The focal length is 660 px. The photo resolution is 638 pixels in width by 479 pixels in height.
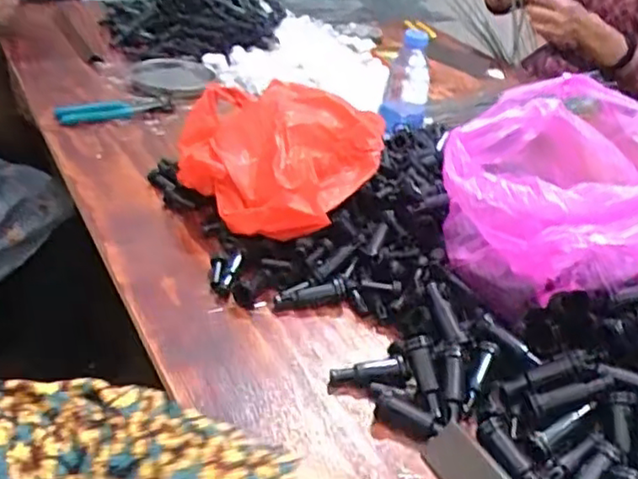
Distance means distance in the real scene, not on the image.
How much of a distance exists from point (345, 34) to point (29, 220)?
2.333 ft

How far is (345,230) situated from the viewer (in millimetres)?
667

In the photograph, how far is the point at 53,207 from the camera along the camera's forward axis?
110.8cm

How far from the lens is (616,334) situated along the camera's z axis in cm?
54.1

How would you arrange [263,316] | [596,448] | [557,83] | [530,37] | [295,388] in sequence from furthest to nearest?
[530,37] > [557,83] > [263,316] > [295,388] > [596,448]

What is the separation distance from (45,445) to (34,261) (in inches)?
40.72

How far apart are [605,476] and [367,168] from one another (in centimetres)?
38.2

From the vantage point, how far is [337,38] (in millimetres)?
1323

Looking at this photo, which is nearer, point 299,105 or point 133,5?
point 299,105

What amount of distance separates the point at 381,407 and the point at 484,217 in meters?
0.193

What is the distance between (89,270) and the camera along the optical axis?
3.890 feet

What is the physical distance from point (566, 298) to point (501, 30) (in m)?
1.263

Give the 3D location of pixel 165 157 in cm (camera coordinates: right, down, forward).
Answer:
(-19.3, -10.4, 83.5)

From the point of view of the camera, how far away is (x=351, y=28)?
4.485ft

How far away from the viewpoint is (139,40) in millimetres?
1158

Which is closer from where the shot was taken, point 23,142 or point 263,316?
point 263,316

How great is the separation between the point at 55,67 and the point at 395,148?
56.7 centimetres

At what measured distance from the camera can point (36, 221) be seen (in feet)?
3.683

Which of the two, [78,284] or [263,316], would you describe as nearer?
[263,316]

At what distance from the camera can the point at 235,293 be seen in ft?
2.072

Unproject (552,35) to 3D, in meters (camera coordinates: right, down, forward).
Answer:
(0.457, -0.399, 1.298)

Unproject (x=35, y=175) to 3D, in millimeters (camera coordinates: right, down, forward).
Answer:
(-482, -108, 1129)

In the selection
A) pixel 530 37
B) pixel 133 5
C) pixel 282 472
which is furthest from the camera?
pixel 530 37
